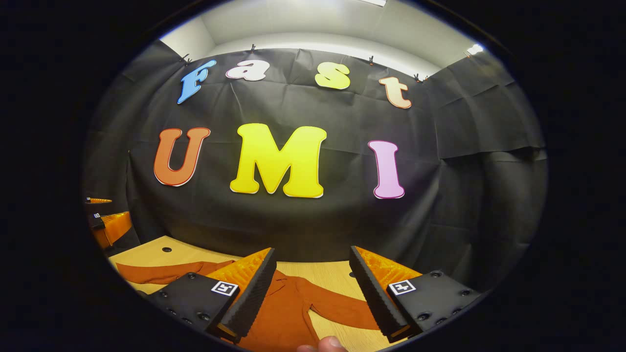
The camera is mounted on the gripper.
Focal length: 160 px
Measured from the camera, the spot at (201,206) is 0.503 meters away.
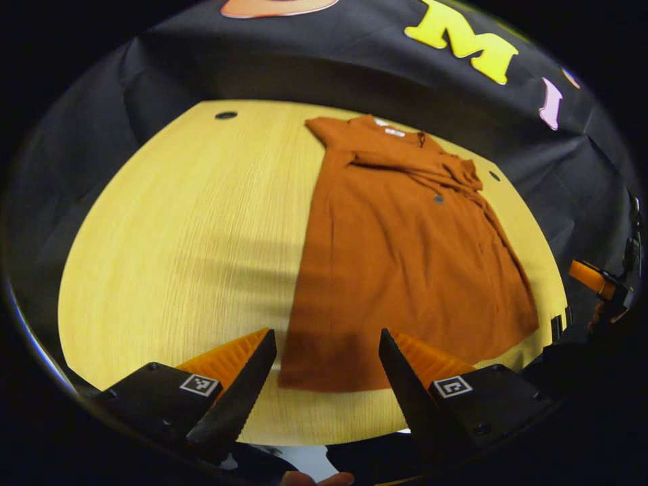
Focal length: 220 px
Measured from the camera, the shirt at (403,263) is 0.230 meters away.
